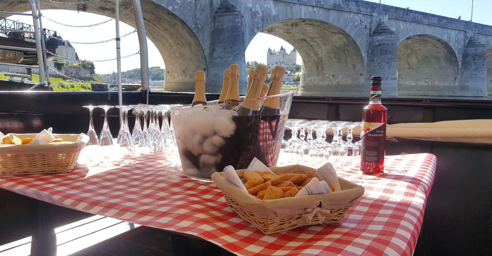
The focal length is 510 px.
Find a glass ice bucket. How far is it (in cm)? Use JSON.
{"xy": [229, 134], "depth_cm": 159.0}
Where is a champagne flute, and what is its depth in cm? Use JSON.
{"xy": [91, 127], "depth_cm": 209.8}
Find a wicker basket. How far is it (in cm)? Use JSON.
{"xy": [289, 206], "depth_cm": 122.5}
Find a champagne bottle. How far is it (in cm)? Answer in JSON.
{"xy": [254, 93], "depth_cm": 162.8}
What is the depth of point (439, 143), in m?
2.615
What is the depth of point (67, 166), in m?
1.745
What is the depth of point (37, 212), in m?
1.872
